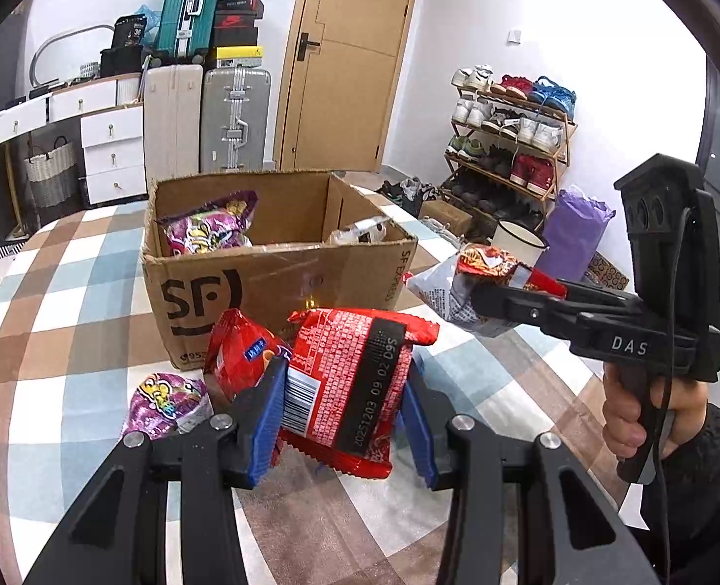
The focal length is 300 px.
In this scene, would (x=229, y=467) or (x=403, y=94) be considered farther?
(x=403, y=94)

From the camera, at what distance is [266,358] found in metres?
0.17

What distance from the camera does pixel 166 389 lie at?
5.65 inches

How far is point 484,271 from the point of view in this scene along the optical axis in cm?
15.9

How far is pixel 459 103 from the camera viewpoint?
1.39 m

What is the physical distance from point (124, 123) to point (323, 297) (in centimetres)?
156.3

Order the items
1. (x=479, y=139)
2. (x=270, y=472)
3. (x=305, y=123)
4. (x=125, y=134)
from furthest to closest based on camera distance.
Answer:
(x=305, y=123)
(x=479, y=139)
(x=125, y=134)
(x=270, y=472)

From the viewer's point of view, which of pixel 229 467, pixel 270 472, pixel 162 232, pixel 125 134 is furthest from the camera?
pixel 125 134

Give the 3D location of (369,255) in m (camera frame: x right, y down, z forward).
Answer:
(0.007, -0.027, 0.217)

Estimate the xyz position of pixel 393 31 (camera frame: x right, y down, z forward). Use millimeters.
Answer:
(309, -2078, 1735)

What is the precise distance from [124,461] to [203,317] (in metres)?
0.14

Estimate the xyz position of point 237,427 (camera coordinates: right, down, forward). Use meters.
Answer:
(-0.034, 0.039, 0.075)

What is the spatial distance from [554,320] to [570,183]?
1606mm

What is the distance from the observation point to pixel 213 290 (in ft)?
0.57

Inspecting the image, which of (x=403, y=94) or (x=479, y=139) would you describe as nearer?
(x=479, y=139)

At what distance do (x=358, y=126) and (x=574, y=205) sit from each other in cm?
176.9

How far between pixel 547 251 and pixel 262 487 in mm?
1455

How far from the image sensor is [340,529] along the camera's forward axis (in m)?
0.14

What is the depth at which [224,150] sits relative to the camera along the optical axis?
1.34 m

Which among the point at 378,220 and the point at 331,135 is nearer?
the point at 378,220

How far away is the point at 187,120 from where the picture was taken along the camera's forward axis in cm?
114.5

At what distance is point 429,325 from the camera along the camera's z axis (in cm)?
12.3

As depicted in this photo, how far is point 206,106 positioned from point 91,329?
144.4 centimetres
